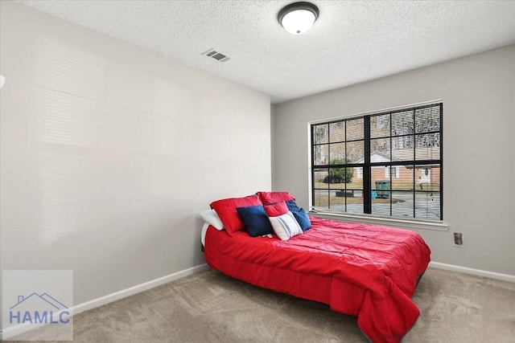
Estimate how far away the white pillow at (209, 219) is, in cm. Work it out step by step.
Edge pixels: (203, 210), (223, 229)
Physical span ≈ 32.6 cm
Span in the image = sqrt((223 - 203)^2 + (229 - 210)^2) = 28 px
Focal length ≈ 270 px
Distance from the camera = focal length * physical span / span in the image = 270 * 32.6 / 28 = 314.4 cm
